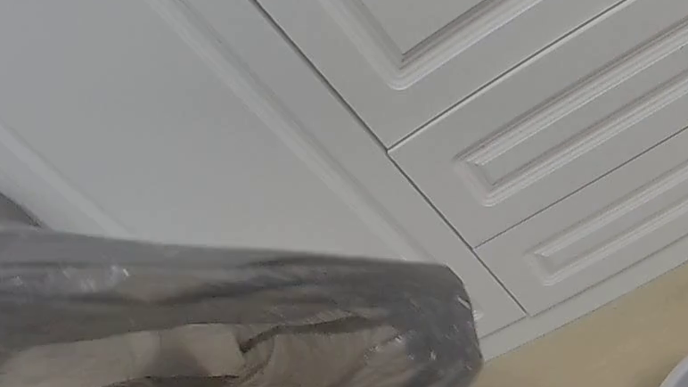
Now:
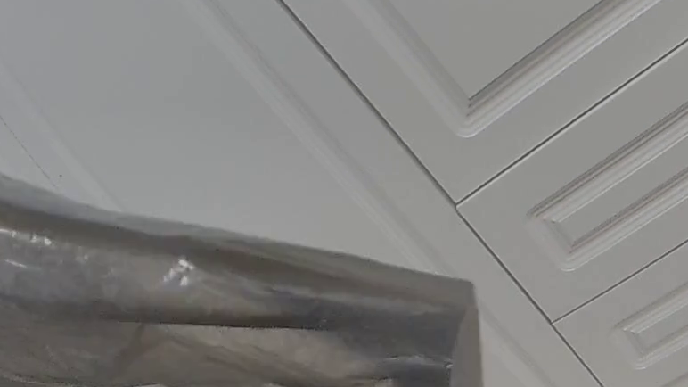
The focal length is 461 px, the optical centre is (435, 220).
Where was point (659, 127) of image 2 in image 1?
[577, 85]
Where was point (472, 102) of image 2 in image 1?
[405, 57]
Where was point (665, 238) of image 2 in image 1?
[574, 178]
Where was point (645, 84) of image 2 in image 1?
[568, 46]
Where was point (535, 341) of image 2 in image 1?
[456, 264]
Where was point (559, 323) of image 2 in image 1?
[478, 248]
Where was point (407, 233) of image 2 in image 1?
[341, 175]
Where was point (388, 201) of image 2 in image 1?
[322, 147]
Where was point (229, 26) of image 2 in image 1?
out of view
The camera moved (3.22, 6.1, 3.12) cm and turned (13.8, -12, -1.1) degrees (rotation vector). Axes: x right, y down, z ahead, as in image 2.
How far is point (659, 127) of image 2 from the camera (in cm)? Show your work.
Match in image 1: (577, 85)
Lens distortion: too large to triangulate
Depth ≈ 41.4 cm
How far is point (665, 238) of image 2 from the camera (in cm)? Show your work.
Match in image 1: (574, 178)
Lens distortion: too large to triangulate
Depth ≈ 46.3 cm
